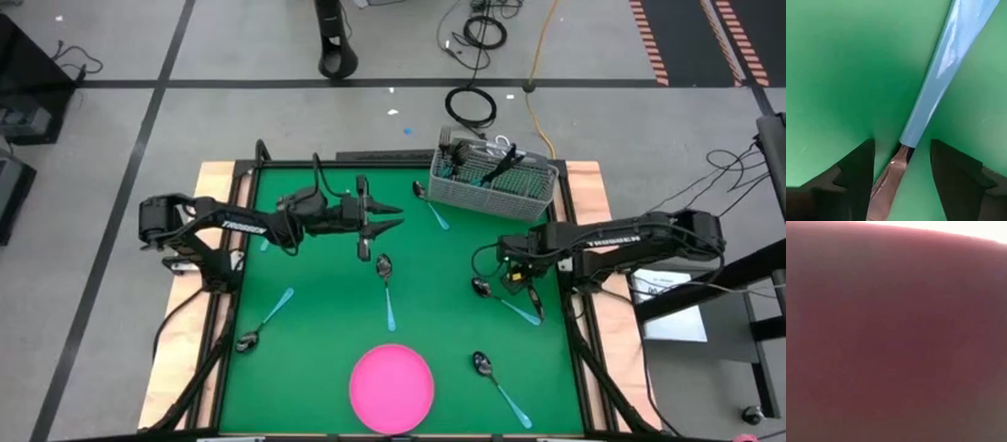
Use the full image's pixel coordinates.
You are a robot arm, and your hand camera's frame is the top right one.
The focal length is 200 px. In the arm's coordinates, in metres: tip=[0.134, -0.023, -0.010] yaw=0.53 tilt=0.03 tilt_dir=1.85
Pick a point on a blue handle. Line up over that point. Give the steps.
Blue handle: at (944, 68)
Spot straight below the gripper: (903, 145)
Offset right in the image ≈ 0.019 m
Offset up in the image ≈ 0.042 m
Image right, in the arm's axes = (cos(yaw), sin(yaw)) = (cos(0.53), sin(0.53)) = (0.863, 0.506)
Image up, in the arm's axes = (-sin(yaw), cos(yaw)) = (-0.506, 0.863)
Move = offset right × image right + offset up × image up = 0.019 × (0.863, 0.506) + 0.042 × (-0.506, 0.863) = (-0.005, 0.046) m
New position = tip + move = (0.134, -0.023) + (-0.005, 0.046) = (0.129, 0.023) m
Distance to move = √((-0.005)² + 0.046²) = 0.046 m
Lined up before moving (within 0.02 m)? 0.046 ≥ 0.02, so no
